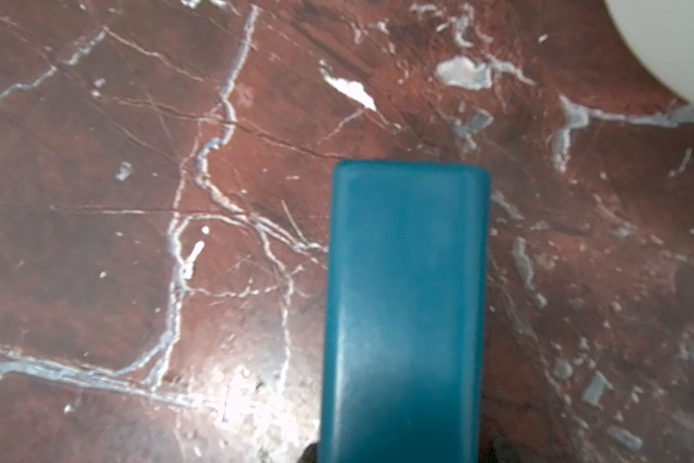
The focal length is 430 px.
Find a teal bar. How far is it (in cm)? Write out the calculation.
Position in the image: (411, 447)
Edge pixels: (324, 384), (480, 391)
Size in pixels = sqrt((480 - 324)^2 + (391 - 384)^2) = 156 px
Physical size: about 2.6 cm
Distance from the camera = focal length * physical size / size in pixels = 430 * 2.6 / 156 = 7.2 cm
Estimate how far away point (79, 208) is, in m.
0.113
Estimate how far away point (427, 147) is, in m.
0.104
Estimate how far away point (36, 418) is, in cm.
11.3
